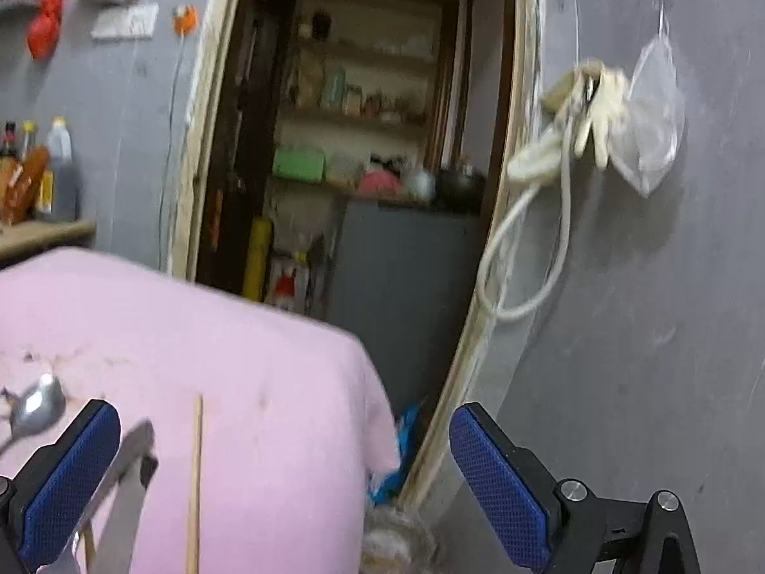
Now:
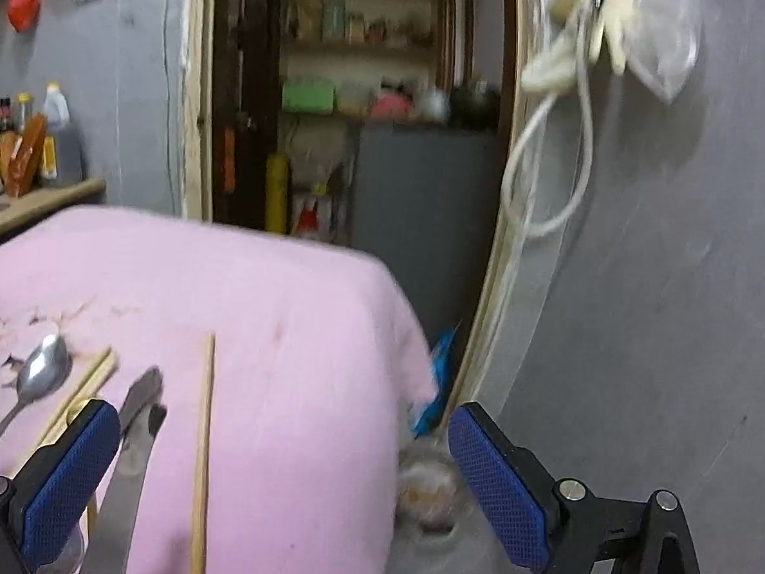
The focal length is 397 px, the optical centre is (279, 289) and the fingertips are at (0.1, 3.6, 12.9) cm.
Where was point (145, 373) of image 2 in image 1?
[137, 425]
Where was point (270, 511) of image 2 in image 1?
[256, 557]
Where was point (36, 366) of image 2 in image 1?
[31, 403]
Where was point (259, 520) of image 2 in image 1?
[246, 564]
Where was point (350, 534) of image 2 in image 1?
out of view
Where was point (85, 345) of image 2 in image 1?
[79, 391]
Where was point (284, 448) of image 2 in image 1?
[268, 504]
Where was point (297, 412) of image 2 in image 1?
[279, 473]
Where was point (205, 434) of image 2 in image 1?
[195, 487]
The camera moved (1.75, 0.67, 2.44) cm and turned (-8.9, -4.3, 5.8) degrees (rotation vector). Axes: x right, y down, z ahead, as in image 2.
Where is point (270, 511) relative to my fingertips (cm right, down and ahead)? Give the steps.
Match in image 1: (256, 557)
Lens distortion: large, but it mostly cancels out here
With the camera's turn undone = (256, 557) rotated by (8.9, 4.3, -5.8) degrees = (308, 475)
Parallax in x = 308 - 270 = 38 px
Pixels from centre = 308 - 279 = 29 px
Depth = (focal length × move right - pixels from centre × move ahead) / parallax = (397 × 1.75 - 29 × 2.44) / 38 = (694.75 - 70.76) / 38 = 623.99 / 38 = 16.4 cm
Right of the camera ≈ -0.4 cm
Down from the camera ≈ 10.4 cm
Offset = (right, down, depth) - fingertips = (-0.4, 10.4, 16.4) - (0.1, 3.6, 12.9) = (-0.5, 6.8, 3.5) cm
Is that point where the fingertips would close? no
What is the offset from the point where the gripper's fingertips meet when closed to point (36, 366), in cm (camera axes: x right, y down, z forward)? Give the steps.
Match in image 1: (31, 403)
Lens distortion: large, but it mostly cancels out here
With the camera's turn undone = (31, 403) rotated by (8.9, 4.3, -5.8) degrees = (87, 356)
Parallax in x = 87 - 36 = 51 px
Pixels from centre = 87 - 279 = -192 px
Depth = (focal length × move right - pixels from centre × move ahead) / parallax = (397 × 1.75 - (-192) × 2.44) / 51 = (694.75 - (-468.48)) / 51 = 1163.23 / 51 = 22.8 cm
Right of the camera ≈ -16.5 cm
Down from the camera ≈ 5.2 cm
Offset = (right, down, depth) - fingertips = (-16.5, 5.2, 22.8) - (0.1, 3.6, 12.9) = (-16.6, 1.6, 9.9) cm
Is that point where the fingertips would close? no
